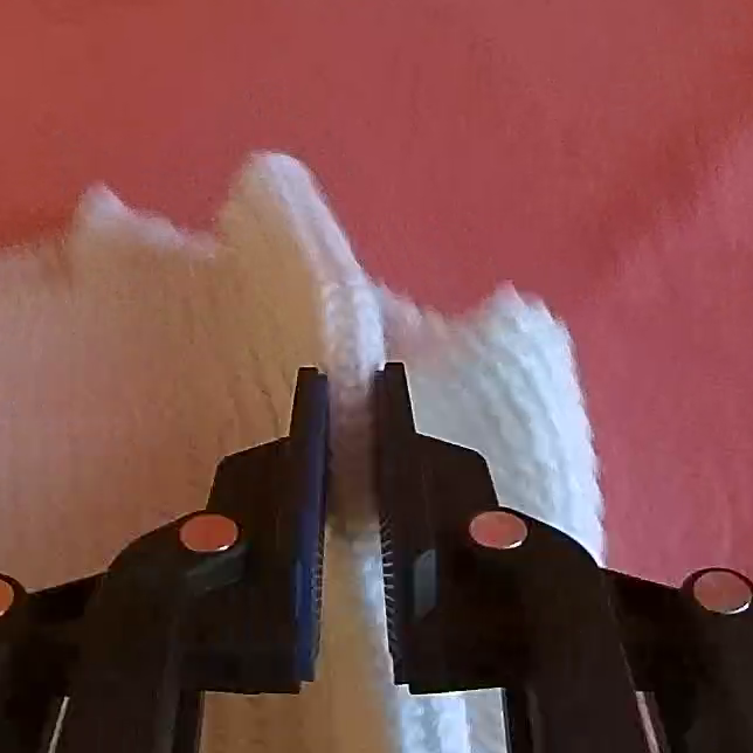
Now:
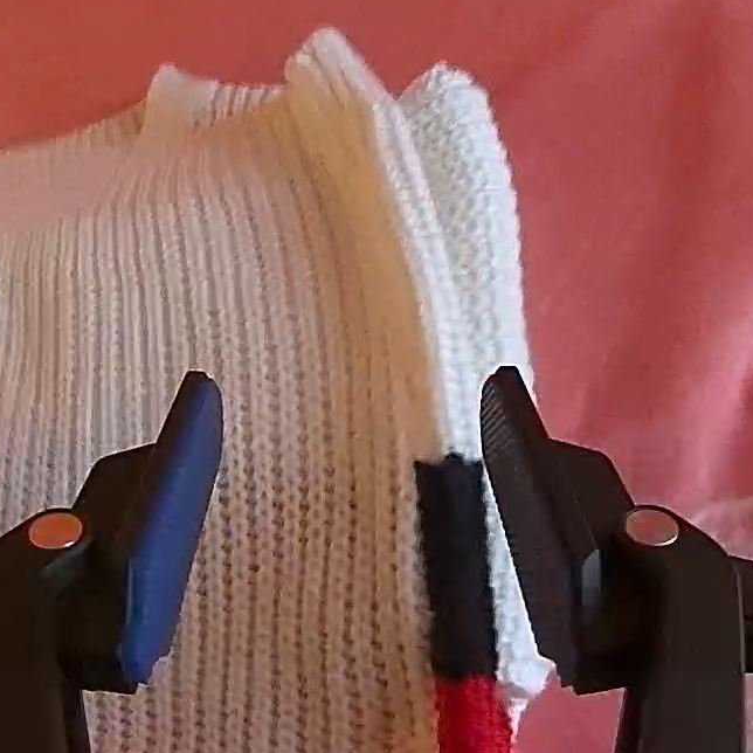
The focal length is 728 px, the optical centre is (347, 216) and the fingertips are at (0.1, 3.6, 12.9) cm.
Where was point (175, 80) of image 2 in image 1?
[109, 208]
